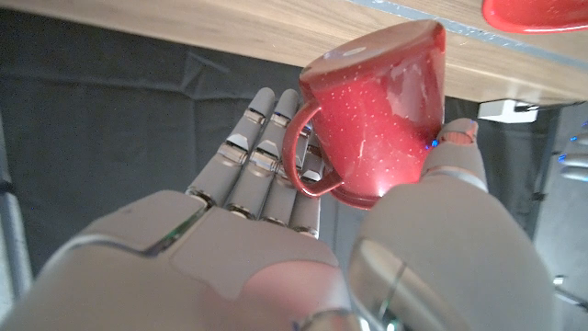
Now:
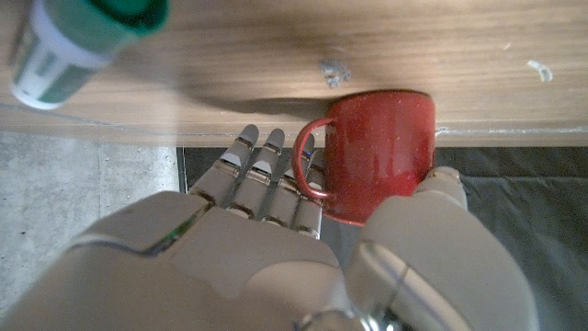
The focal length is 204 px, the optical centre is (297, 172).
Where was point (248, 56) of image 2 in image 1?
out of view
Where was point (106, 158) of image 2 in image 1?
out of view
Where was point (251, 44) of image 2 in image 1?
out of view
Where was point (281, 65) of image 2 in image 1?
out of view
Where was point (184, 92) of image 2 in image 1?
out of view
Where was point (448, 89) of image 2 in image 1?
out of view
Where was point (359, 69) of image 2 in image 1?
out of view
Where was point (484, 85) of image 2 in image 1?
out of view
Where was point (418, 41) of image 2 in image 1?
out of view
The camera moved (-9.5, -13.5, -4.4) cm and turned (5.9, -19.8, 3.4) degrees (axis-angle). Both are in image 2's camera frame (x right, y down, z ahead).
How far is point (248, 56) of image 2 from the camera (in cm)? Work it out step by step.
Same point in image 1: out of view, so can't triangulate
Depth by eye ≈ 9.0 cm
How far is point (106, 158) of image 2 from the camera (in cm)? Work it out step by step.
Same point in image 1: out of view, so can't triangulate
Depth by eye ≈ 47.6 cm
